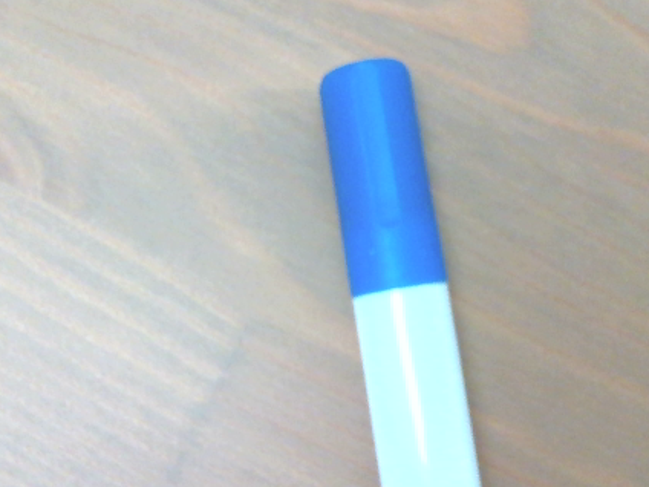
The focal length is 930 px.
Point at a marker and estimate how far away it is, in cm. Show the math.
Location: (395, 261)
Opposite edges: (362, 359), (456, 345)
Size in pixels = √((456 - 362)² + (359 - 345)²) = 95 px
Physical size ≈ 1.4 cm
Distance from the camera = focal length · physical size / size in pixels = 930 · 1.4 / 95 = 13.7 cm
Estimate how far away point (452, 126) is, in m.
0.15
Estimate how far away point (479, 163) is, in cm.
15.4
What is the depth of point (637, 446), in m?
0.15
